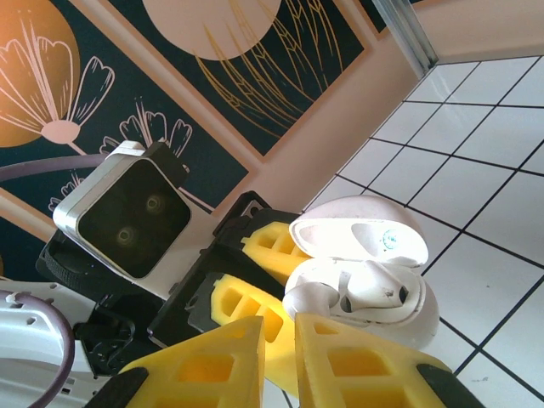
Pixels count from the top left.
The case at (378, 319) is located 0.05 meters from the end effector's fingertips.
